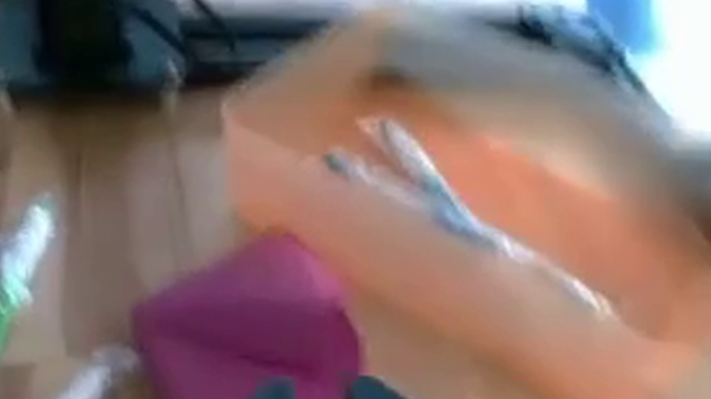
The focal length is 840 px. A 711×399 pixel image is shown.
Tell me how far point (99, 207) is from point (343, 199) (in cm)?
14.3

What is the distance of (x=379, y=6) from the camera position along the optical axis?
1.866ft

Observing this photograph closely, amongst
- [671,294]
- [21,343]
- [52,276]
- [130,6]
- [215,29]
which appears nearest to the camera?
[21,343]

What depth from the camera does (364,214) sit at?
16.24 inches

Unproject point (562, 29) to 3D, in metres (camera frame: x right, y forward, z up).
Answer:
(0.149, 0.644, 0.123)

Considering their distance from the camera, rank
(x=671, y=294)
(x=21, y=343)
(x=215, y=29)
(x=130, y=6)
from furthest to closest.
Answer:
1. (x=215, y=29)
2. (x=130, y=6)
3. (x=671, y=294)
4. (x=21, y=343)

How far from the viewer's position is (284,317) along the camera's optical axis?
15.04 inches

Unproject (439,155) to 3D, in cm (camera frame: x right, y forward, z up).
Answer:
(5.1, 53.7, 2.7)

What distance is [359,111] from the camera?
1.813 ft

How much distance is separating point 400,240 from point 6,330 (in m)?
0.194

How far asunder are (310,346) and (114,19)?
26.0cm

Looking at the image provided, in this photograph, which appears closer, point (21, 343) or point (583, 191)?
point (21, 343)

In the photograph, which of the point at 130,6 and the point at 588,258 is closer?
the point at 588,258

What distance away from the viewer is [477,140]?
0.557m

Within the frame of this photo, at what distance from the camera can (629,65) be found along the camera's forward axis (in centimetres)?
62.3

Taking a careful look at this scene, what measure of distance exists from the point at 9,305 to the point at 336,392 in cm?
16.4

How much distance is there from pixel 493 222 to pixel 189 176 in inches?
7.07

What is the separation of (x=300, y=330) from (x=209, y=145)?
175mm

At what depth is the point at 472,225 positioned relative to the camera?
1.529 feet

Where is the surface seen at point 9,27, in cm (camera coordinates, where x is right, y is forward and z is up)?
(-22.7, 53.0, 11.4)

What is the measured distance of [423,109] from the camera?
57.0cm

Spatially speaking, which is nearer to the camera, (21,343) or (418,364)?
(21,343)

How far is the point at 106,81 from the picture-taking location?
51.7cm
